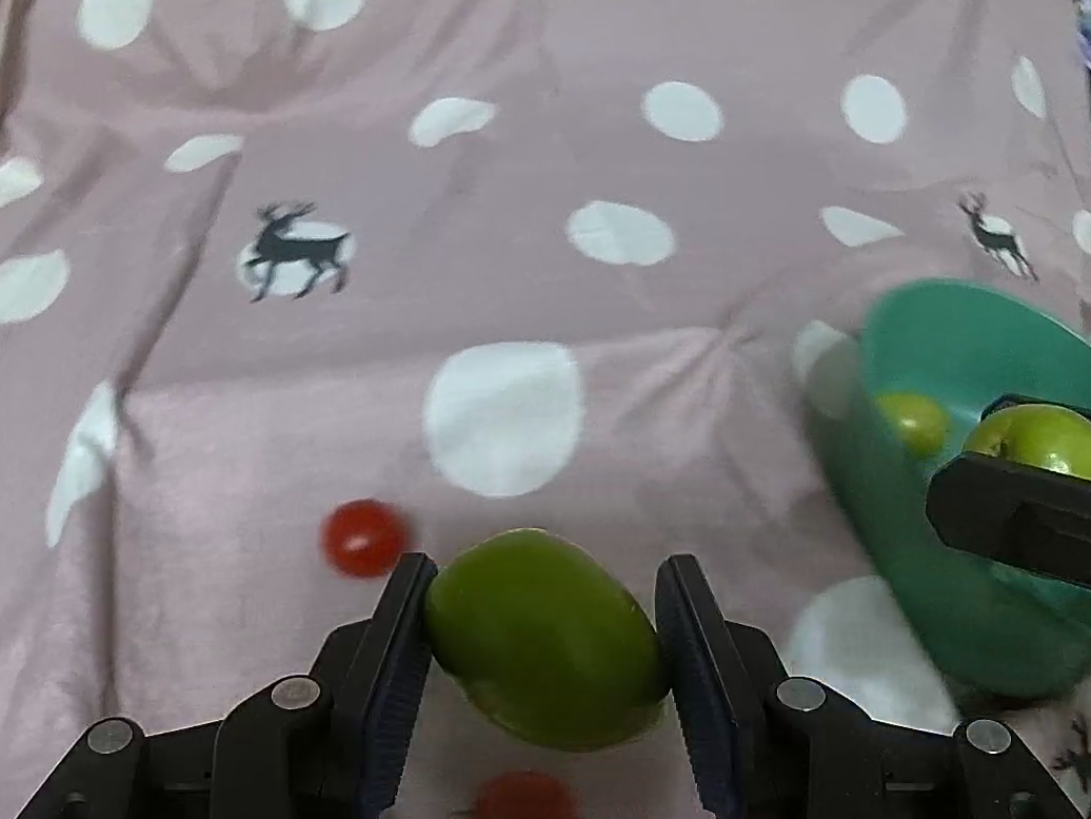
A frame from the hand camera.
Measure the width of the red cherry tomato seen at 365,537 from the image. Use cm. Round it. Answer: Looks like 3 cm.
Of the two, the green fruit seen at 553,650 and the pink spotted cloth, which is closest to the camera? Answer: It looks like the green fruit is nearer.
